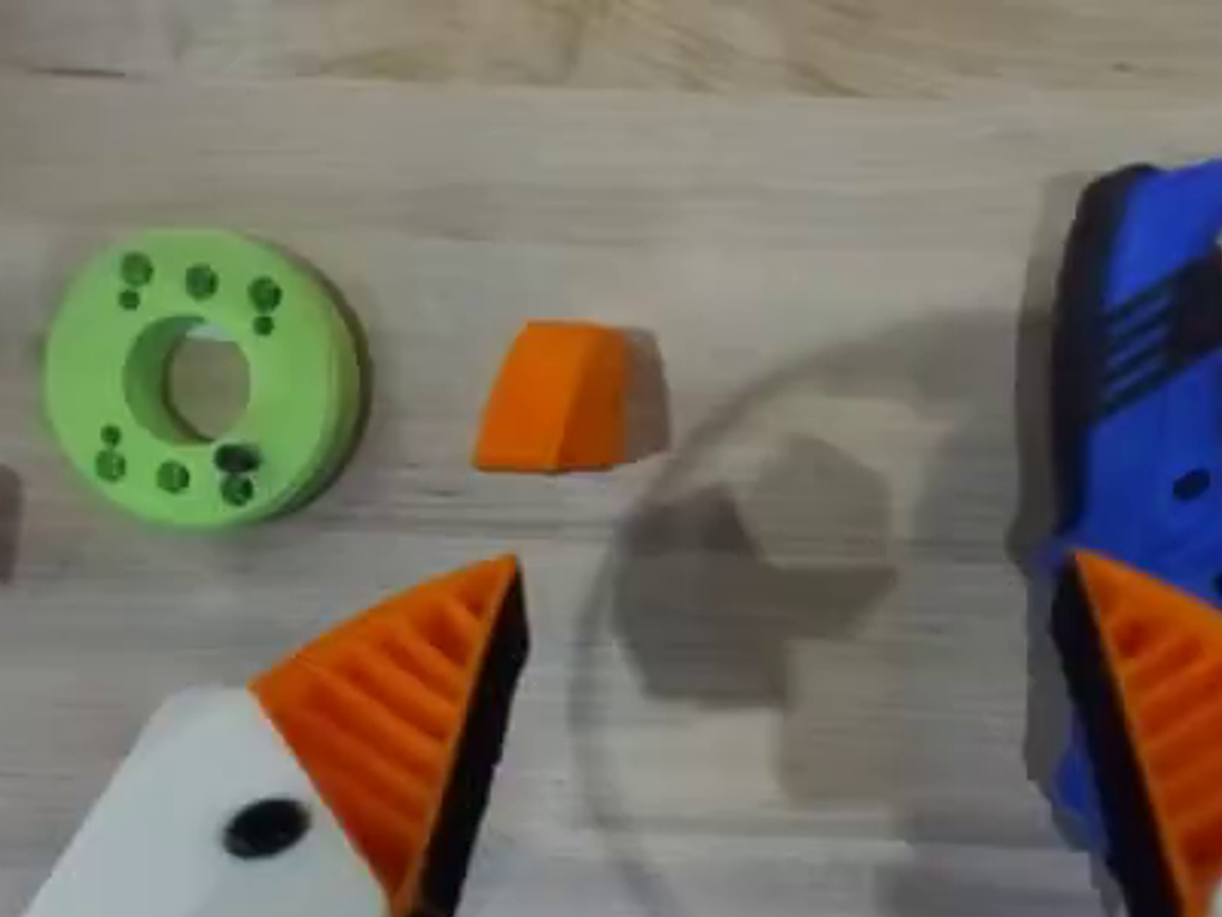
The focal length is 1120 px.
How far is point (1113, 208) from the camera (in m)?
0.30
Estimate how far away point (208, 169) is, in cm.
34.0
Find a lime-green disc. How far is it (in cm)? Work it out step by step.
Pixel: (181, 278)
Opposite edges: (47, 379), (361, 379)
Size in the image = 361 - 47 = 314 px
Physical size ≈ 9.0 cm
Depth = focal length × physical size / size in the image = 1120 × 9.0 / 314 = 32.1 cm
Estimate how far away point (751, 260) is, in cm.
33.6
